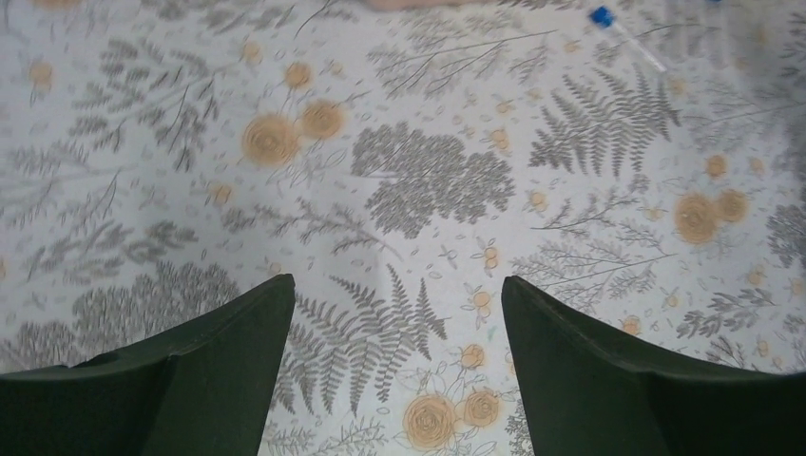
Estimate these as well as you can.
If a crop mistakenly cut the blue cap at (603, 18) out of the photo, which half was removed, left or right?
right
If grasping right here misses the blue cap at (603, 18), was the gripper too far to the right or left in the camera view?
left
